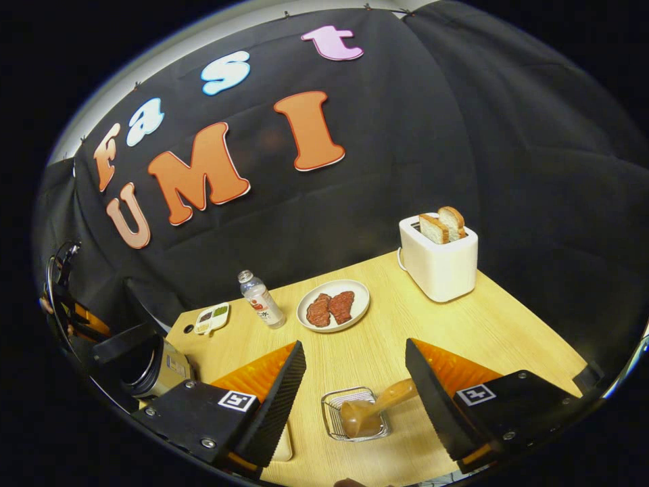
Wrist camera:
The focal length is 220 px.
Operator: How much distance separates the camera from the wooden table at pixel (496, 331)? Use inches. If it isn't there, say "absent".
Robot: About 11.1 inches
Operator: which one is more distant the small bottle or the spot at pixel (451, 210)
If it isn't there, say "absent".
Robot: The small bottle
